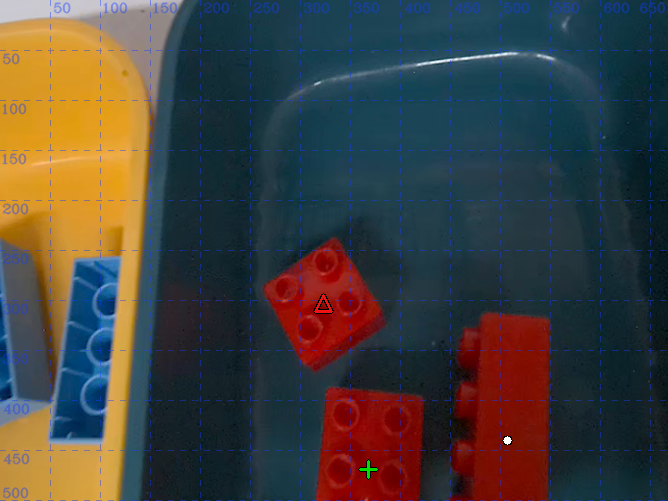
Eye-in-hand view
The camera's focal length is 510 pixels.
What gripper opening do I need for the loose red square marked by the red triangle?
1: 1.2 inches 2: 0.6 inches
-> 1
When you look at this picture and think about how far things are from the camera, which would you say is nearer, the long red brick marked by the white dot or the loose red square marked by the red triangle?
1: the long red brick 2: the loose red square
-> 1
